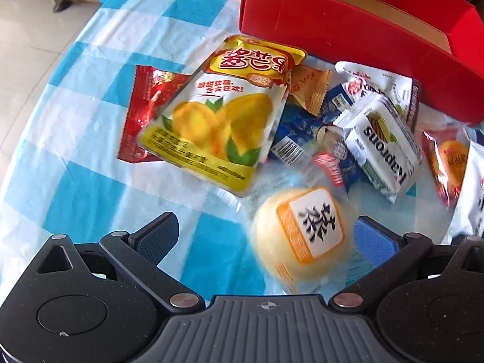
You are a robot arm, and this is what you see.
> How wide is the yellow mango-candy pouch near (224,115) where the fingers would close on it in centimeters? Use a full sentence.
A gripper closing on the yellow mango-candy pouch near (224,115) needs an opening of about 6.8 centimetres.
> Of the red cardboard box near (365,26) and the yellow mango-candy pouch near (224,115), which lies nearer to the camera? Use a full sentence.
Checking the red cardboard box near (365,26) against the yellow mango-candy pouch near (224,115), the one with less depth is the yellow mango-candy pouch.
> Out of the blue-and-white checked cloth near (94,111) and the round yellow bun near (303,233), which one is the farther away? Use a full sentence.
Of the blue-and-white checked cloth near (94,111) and the round yellow bun near (303,233), the one sitting further away is the blue-and-white checked cloth.
